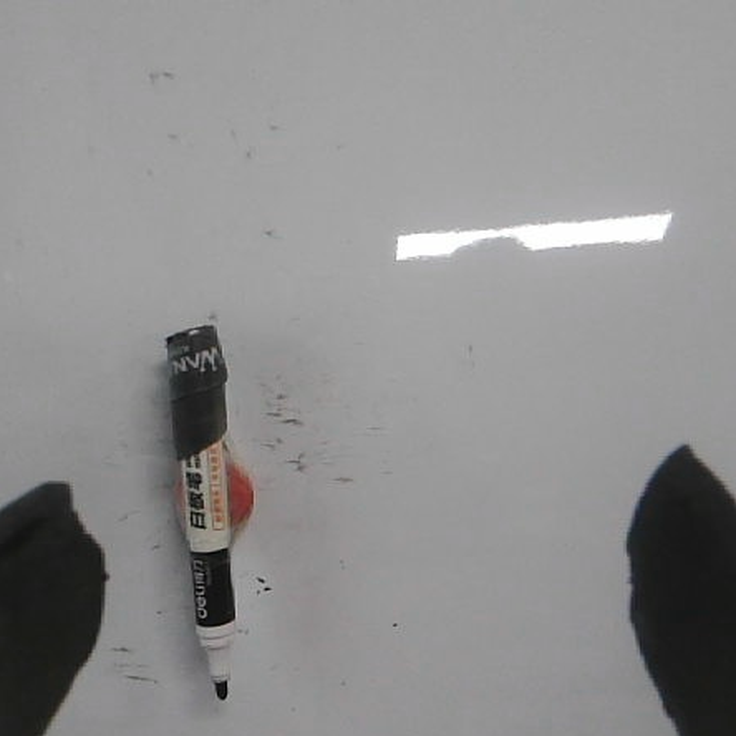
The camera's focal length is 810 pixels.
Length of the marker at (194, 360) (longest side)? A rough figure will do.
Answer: Approximately 14 cm.
